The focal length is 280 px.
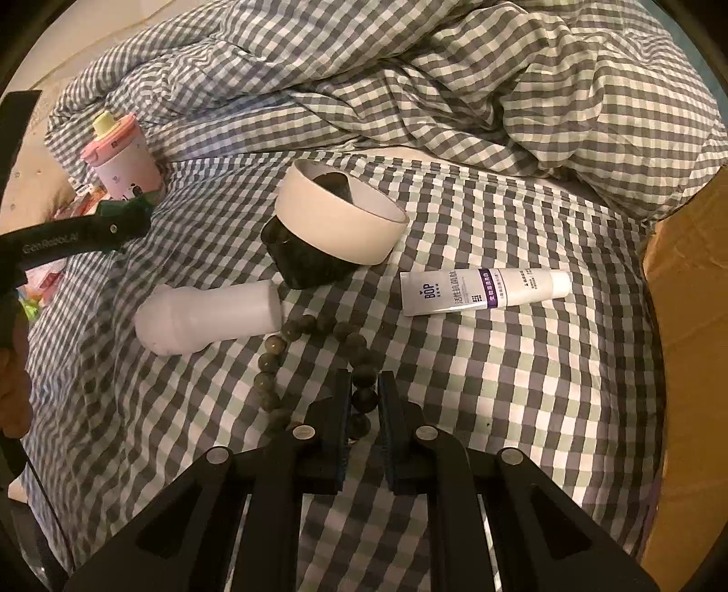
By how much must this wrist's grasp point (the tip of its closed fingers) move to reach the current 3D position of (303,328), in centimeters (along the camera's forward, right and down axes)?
(3.4, -3.7, -2.3)

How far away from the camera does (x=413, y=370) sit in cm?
14.9

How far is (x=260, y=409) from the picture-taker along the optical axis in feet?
0.462

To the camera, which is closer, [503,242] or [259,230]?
[503,242]

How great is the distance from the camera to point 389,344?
0.159 meters

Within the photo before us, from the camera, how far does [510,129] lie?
0.651 ft

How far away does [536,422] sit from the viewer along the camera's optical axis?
122 millimetres

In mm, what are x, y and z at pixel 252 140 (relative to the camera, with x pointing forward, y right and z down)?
(276, -134, -199)

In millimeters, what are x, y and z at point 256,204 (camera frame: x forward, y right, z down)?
(239, -101, -95)

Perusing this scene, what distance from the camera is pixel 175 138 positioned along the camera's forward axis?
278mm

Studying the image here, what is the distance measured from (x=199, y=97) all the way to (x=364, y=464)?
1.331 feet

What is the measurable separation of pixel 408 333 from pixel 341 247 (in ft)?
0.202

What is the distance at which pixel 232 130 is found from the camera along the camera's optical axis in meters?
0.267

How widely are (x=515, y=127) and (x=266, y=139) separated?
0.269m

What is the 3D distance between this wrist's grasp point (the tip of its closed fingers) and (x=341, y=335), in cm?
3.9

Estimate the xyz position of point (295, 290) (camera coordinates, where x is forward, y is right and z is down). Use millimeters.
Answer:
(183, -45, -10)

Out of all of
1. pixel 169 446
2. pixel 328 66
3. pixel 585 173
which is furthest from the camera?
pixel 328 66

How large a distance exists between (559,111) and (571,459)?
0.254 metres

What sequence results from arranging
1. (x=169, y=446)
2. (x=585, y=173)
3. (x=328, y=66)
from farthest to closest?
(x=328, y=66)
(x=585, y=173)
(x=169, y=446)

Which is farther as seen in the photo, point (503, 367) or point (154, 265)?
point (154, 265)

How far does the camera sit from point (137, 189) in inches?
10.10

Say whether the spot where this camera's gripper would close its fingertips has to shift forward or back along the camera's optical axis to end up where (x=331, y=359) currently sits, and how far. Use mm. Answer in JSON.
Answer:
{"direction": "forward", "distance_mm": 27}

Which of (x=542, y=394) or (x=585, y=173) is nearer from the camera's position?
(x=542, y=394)

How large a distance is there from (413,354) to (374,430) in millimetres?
47

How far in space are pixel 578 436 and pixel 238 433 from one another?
0.634 ft

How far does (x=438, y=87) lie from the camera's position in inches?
8.39

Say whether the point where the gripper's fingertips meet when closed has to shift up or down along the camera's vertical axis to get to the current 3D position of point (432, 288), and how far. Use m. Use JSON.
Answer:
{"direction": "up", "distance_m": 0.047}
